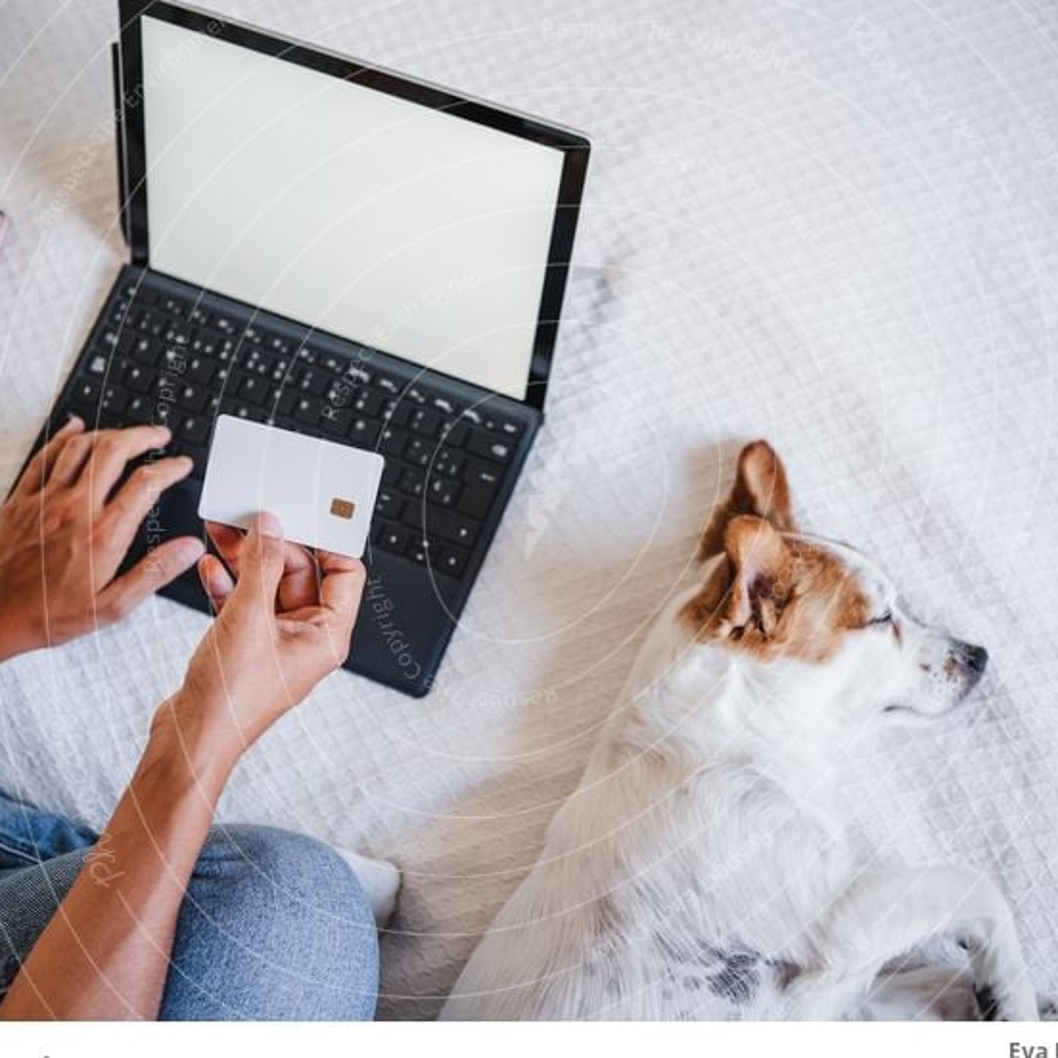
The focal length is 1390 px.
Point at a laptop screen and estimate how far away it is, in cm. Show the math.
Position in the image: (347, 207)
Endpoints: (144, 108), (539, 299)
Apparent span = √((539 − 144)² + (299 − 108)²) = 439 px
True span ≈ 24.3 cm
Distance from the camera = focal length × true span / apparent span = 1390 × 24.3 / 439 = 76.9 cm
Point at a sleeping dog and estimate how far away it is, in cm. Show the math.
Position in the image: (754, 815)
Endpoints: (679, 1016), (840, 545)
Apparent span = √((840 − 679)² + (1016 − 545)²) = 498 px
True span ≈ 26.8 cm
Distance from the camera = focal length × true span / apparent span = 1390 × 26.8 / 498 = 74.8 cm
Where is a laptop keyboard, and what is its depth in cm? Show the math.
Position in the image: (298, 397)
Endpoints: (94, 332), (497, 489)
Apparent span = √((497 − 94)² + (489 − 332)²) = 433 px
True span ≈ 25.0 cm
Distance from the camera = focal length × true span / apparent span = 1390 × 25.0 / 433 = 80.3 cm
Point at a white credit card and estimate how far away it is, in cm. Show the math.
Position in the image: (292, 483)
Endpoints: (209, 460), (372, 508)
Apparent span = √((372 − 209)² + (508 − 460)²) = 170 px
True span ≈ 9.4 cm
Distance from the camera = focal length × true span / apparent span = 1390 × 9.4 / 170 = 76.9 cm
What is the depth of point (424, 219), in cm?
76.2
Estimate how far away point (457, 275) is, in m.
0.774
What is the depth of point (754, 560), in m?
0.744
